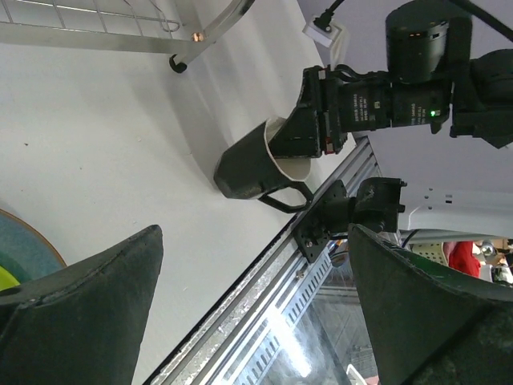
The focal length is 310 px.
What's the forward offset of the blue-grey plate @ (29, 257) from the fingertips along the tool axis? In centimeters, please. 4.0
Tell me the sideways distance I'd have to cover to line up with the blue-grey plate @ (29, 257). In centimeters, please. Positive means left. +18.3
